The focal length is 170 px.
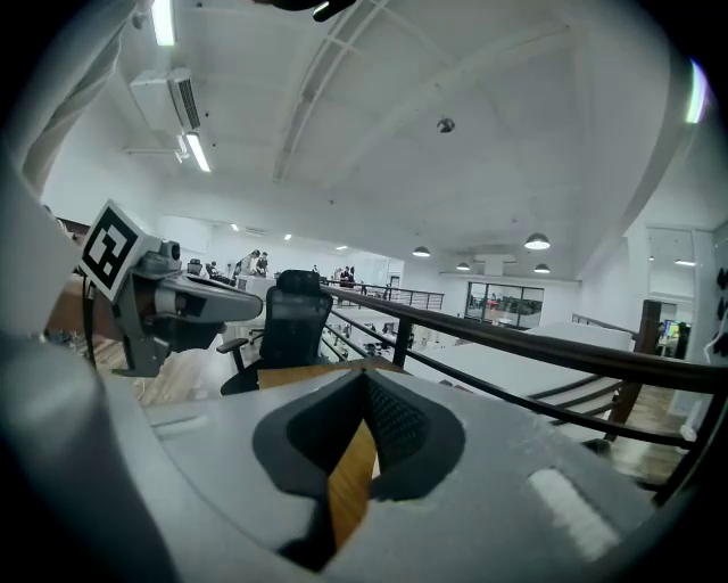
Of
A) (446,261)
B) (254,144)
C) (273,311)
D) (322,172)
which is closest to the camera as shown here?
(273,311)

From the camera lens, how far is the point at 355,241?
442.0 centimetres

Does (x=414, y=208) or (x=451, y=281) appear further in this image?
(x=451, y=281)

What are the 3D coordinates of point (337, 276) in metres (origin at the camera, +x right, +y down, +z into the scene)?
(-0.774, -0.299, 4.837)

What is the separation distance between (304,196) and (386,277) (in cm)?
320.0

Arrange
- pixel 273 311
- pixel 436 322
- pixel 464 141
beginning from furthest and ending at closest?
pixel 464 141 → pixel 273 311 → pixel 436 322

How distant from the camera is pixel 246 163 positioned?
271.1 centimetres

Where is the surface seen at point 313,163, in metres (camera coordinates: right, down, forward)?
(-1.026, -2.476, 2.953)

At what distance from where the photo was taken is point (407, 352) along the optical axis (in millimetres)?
832

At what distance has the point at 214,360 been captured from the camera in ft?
5.045

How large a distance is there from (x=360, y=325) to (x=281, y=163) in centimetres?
353.4

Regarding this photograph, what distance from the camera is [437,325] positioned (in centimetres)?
68.3

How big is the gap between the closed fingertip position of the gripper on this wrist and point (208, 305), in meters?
0.141

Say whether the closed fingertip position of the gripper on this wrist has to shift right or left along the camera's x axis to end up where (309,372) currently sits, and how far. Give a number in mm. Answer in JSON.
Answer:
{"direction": "left", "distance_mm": 205}

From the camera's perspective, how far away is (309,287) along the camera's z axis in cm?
118.1

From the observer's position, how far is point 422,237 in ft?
16.904

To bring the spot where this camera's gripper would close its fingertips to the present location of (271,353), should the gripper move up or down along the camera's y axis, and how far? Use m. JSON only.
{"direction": "down", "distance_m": 0.427}

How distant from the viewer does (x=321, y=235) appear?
4062 mm

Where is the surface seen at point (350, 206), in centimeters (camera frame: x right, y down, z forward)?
(-34.3, -202.3, 411.4)

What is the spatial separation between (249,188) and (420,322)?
14.710 ft

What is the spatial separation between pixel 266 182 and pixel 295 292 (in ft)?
12.099

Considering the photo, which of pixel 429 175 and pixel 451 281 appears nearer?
pixel 429 175

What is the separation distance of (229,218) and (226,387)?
402.2 centimetres

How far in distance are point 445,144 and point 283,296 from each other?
3107mm

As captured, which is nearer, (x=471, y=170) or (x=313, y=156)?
(x=471, y=170)

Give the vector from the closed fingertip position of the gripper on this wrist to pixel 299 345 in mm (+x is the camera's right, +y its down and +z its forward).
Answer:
(-440, 355, 1007)

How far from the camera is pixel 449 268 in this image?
5.431 metres
